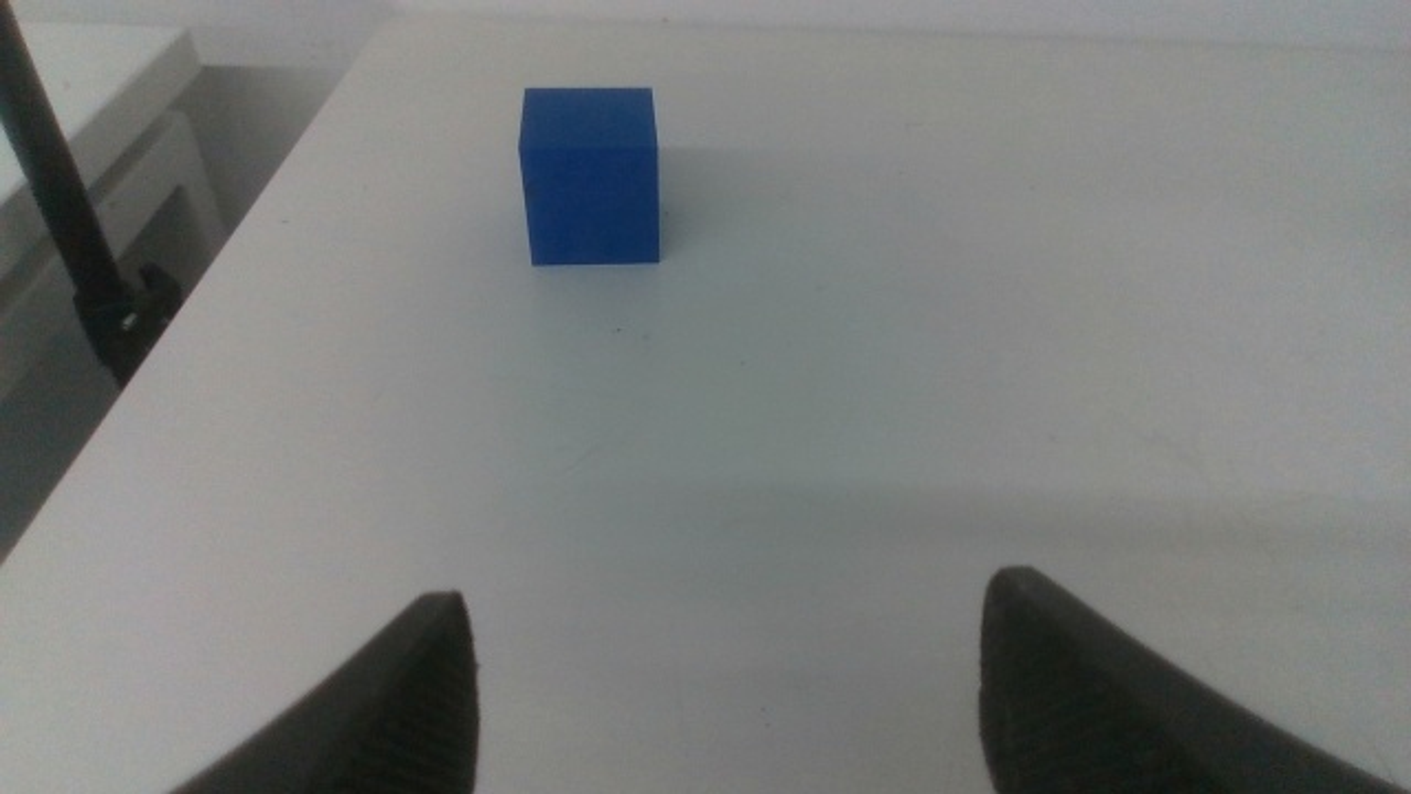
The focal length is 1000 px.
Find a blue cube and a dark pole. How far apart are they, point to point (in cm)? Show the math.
Blue cube: at (585, 124), depth ≈ 37.5 cm
Dark pole: at (124, 316), depth ≈ 45.6 cm
Difference in the image plane ≈ 22.9 cm
Depth difference = 45.6 - 37.5 = 8.1 cm
Straight-line distance = √(difference in the image plane² + depth difference²) = √(22.9² + 8.1²) = 24.3 cm
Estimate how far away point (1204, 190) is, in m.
0.45
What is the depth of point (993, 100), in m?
0.52
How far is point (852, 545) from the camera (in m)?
0.28
